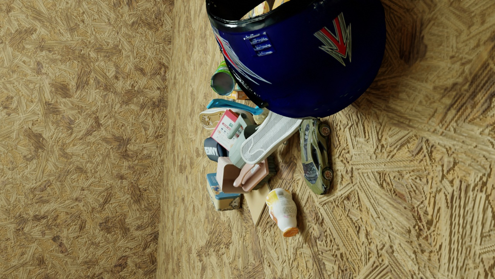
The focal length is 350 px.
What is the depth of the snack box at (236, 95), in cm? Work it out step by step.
Opposite edges: (224, 96), (247, 96)
Physical size across the line of sight ≈ 7.0 cm
Size in pixels = 247 - 224 = 23 px
Distance from the camera = focal length · physical size / size in pixels = 350 · 7.0 / 23 = 106.5 cm
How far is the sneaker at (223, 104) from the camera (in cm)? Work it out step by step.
Opposite edges: (202, 126), (260, 108)
Physical size across the line of sight ≈ 19.4 cm
Size in pixels = √((260 - 202)² + (126 - 108)²) = 61 px
Distance from the camera = focal length · physical size / size in pixels = 350 · 19.4 / 61 = 111.3 cm
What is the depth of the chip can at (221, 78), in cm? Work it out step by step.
Opposite edges: (218, 66), (231, 93)
Physical size across the line of sight ≈ 9.0 cm
Size in pixels = √((231 - 218)² + (93 - 66)²) = 30 px
Distance from the camera = focal length · physical size / size in pixels = 350 · 9.0 / 30 = 105.0 cm
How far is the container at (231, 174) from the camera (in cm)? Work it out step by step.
Opposite edges: (222, 156), (234, 193)
Physical size across the line of sight ≈ 11.8 cm
Size in pixels = √((234 - 222)² + (193 - 156)²) = 39 px
Distance from the camera = focal length · physical size / size in pixels = 350 · 11.8 / 39 = 105.9 cm
